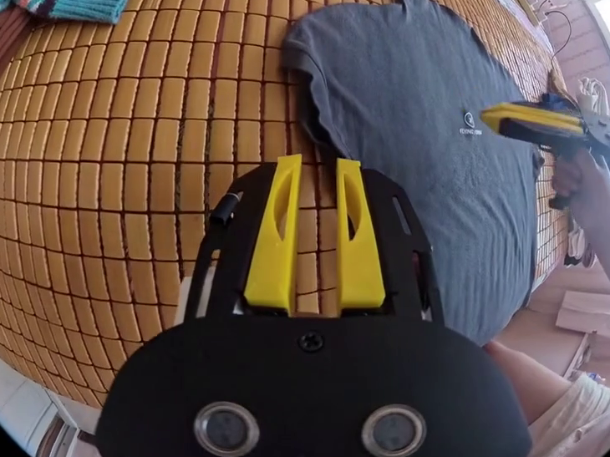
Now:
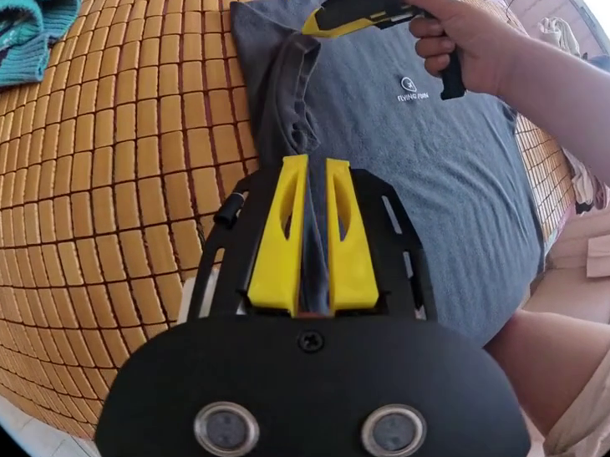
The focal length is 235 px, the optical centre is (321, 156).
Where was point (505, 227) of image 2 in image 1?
[510, 260]
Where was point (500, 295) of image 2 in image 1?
[492, 315]
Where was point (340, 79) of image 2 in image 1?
[421, 104]
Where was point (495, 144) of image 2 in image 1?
[520, 188]
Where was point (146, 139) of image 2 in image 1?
[249, 122]
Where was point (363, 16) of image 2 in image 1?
moved
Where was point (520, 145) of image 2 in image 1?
[536, 193]
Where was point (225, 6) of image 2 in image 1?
[330, 1]
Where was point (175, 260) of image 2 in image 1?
hidden
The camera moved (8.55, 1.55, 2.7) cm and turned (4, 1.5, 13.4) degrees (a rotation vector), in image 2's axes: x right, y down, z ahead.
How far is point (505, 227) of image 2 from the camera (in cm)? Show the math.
In image 1: (510, 260)
Lens distortion: too large to triangulate
Depth ≈ 29.9 cm
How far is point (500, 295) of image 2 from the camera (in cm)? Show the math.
In image 1: (492, 315)
Lens distortion: too large to triangulate
Depth ≈ 25.8 cm
